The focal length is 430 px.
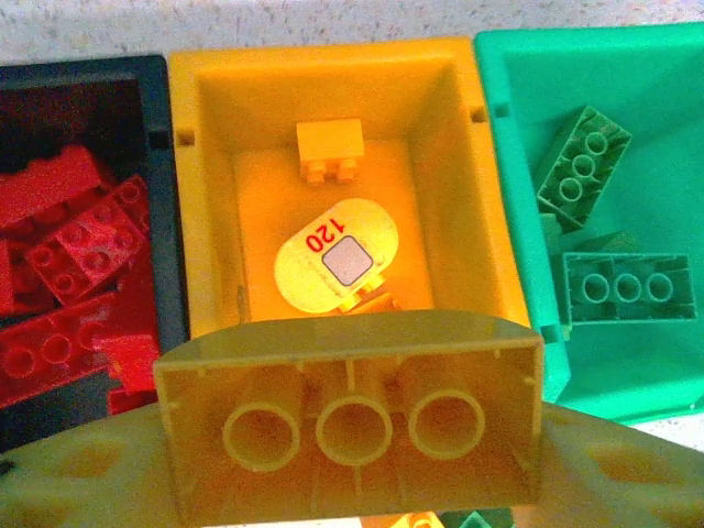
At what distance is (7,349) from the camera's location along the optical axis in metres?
0.19

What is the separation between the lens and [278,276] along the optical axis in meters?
0.19

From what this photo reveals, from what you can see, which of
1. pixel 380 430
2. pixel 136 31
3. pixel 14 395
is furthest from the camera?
pixel 136 31

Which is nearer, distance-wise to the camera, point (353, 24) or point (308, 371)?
point (308, 371)

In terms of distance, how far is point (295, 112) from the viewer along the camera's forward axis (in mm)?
196

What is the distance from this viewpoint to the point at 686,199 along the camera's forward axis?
20.9 centimetres

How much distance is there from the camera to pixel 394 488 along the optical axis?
0.245 feet

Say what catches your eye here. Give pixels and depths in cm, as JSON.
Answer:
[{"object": "yellow-orange bin", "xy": [330, 53], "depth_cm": 16.5}, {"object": "long yellow-orange brick", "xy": [352, 363], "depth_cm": 7.0}]

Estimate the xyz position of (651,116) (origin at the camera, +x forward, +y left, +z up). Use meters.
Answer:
(0.220, -0.156, 0.076)

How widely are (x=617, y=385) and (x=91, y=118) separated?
0.27 meters

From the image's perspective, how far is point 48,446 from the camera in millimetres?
68

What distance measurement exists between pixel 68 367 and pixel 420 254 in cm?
17.9

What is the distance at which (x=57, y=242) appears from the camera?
19.7 centimetres

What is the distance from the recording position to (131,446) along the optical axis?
6.8 centimetres

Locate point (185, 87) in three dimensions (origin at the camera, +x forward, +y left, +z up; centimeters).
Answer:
(15.6, 6.1, 6.5)

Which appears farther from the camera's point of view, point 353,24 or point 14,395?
point 353,24

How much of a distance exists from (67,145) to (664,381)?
30.2 centimetres
